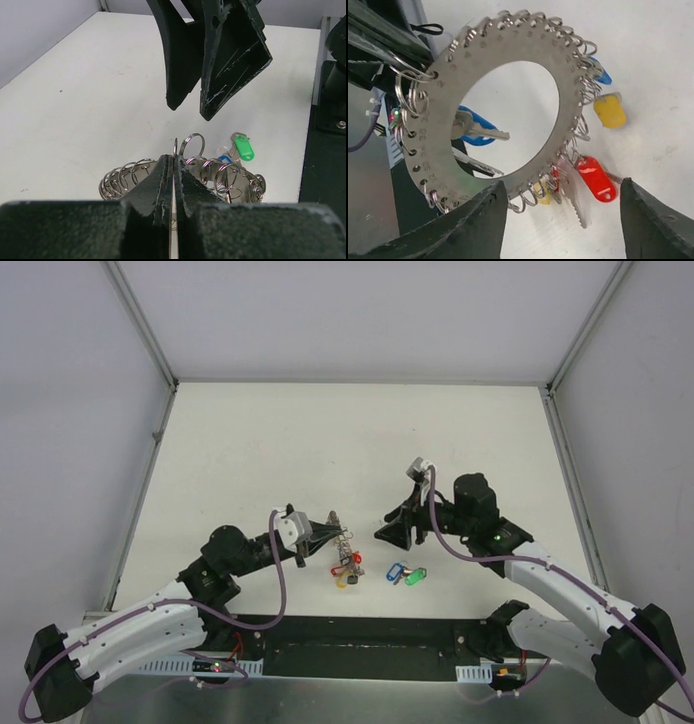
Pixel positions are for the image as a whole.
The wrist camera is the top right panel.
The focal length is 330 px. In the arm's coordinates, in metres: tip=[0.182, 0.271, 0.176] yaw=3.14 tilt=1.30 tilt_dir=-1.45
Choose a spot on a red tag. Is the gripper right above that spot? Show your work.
Red tag: at (596, 179)
Spot straight below the gripper: (643, 232)
Offset right in the image ≈ -0.035 m
Offset up in the image ≈ 0.048 m
Image right, in the arm's axes = (cos(yaw), sin(yaw)) = (cos(3.14), sin(3.14)) = (-1.000, 0.002)
Image up, in the arm's axes = (-sin(yaw), cos(yaw)) = (-0.002, -1.000)
Move = offset right · image right + offset up · image up = -0.035 · (-1.000, 0.002) + 0.048 · (-0.002, -1.000) = (0.035, -0.048) m
Target = tip + move = (0.182, 0.271) + (0.035, -0.048) = (0.217, 0.223) m
Distance to move = √(0.035² + (-0.048)²) = 0.059 m
Lined up (within 0.02 m)? 0.059 ≥ 0.02, so no
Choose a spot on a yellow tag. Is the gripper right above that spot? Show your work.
Yellow tag: at (609, 109)
Spot straight below the gripper: (643, 232)
Offset right in the image ≈ -0.014 m
Offset up in the image ≈ 0.110 m
Image right, in the arm's axes = (cos(yaw), sin(yaw)) = (cos(3.14), sin(3.14)) = (-1.000, 0.002)
Image up, in the arm's axes = (-sin(yaw), cos(yaw)) = (-0.002, -1.000)
Move = offset right · image right + offset up · image up = -0.014 · (-1.000, 0.002) + 0.110 · (-0.002, -1.000) = (0.014, -0.110) m
Target = tip + move = (0.182, 0.271) + (0.014, -0.110) = (0.196, 0.161) m
Distance to move = √(0.014² + (-0.110)²) = 0.111 m
Lined up (within 0.02 m)? 0.111 ≥ 0.02, so no
